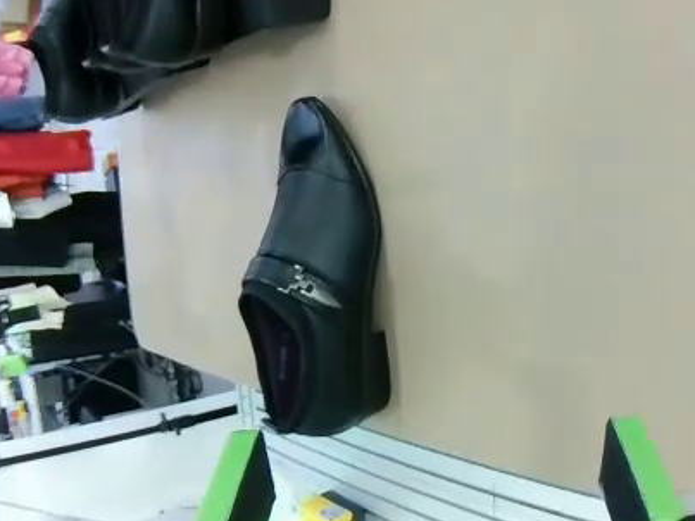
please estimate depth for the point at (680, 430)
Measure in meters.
0.319 meters.

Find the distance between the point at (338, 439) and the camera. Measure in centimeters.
81.2 centimeters.

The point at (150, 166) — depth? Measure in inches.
33.5 inches.

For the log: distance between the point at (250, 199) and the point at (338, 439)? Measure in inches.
13.9 inches.

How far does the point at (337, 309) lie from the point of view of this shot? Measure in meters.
0.468 meters.

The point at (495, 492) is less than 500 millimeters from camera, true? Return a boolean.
False

